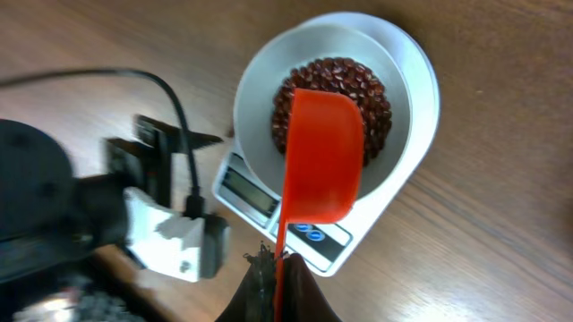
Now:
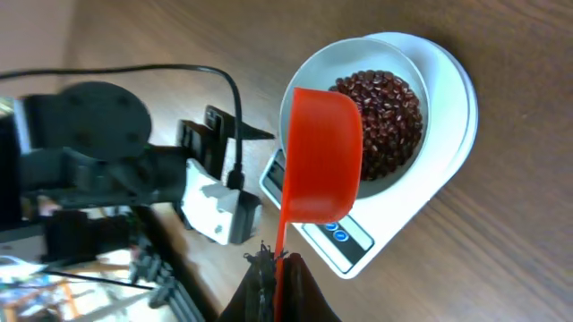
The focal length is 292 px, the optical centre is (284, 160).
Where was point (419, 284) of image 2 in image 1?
[398, 267]
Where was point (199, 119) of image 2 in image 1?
[125, 130]
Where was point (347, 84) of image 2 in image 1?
[304, 75]
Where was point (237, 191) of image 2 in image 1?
[201, 220]
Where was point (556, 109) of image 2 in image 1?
[505, 83]
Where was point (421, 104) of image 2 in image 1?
[387, 90]
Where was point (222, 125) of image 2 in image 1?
[162, 139]
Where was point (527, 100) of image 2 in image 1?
[480, 76]
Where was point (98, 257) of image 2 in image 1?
[21, 314]
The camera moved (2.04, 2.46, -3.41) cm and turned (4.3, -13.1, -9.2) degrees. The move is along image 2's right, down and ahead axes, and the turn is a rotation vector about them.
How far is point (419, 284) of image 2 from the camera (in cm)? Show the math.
In image 1: (398, 267)
Lens distortion: small
With the camera's turn undone = (398, 267) rotated by (-4.3, 13.1, 9.2) degrees = (465, 334)
Shift in y = 334 - 284 = 50 px
Pixels from centre = 334 - 160 = 174 px
Depth = (focal length × move down - pixels from centre × move ahead) / shift = (292 × 2.46 - 174 × (-3.41)) / 50 = (718.32 - (-593.34)) / 50 = 1311.66 / 50 = 26.2 cm
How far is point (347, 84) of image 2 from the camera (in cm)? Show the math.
In image 1: (304, 75)
Lens distortion: small
With the camera's turn undone = (304, 75) rotated by (-4.3, 13.1, 9.2) degrees = (384, 105)
Shift in x = 384 - 347 = 37 px
Pixels from centre = 384 - 284 = 100 px
Depth = (focal length × move right - pixels from centre × move ahead) / shift = (292 × 2.04 - 100 × (-3.41)) / 37 = (595.68 - (-341)) / 37 = 936.68 / 37 = 25.3 cm
